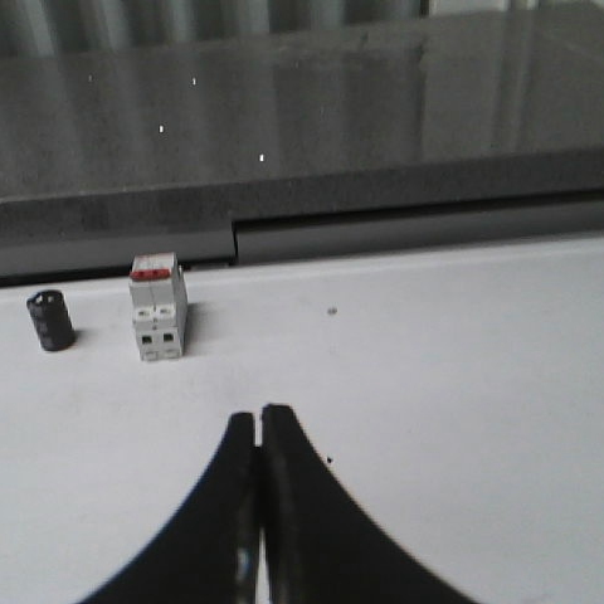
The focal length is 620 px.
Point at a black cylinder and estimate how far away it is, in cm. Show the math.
Position in the image: (48, 308)
Endpoints: (41, 291), (60, 348)
Size in pixels = √((60 - 41)² + (348 - 291)²) = 60 px
Actual size ≈ 5.2 cm
Distance from the camera = focal length · actual size / size in pixels = 620 · 5.2 / 60 = 53.7 cm
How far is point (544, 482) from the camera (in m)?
0.38
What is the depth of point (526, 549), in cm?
34.8
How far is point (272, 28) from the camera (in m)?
1.04
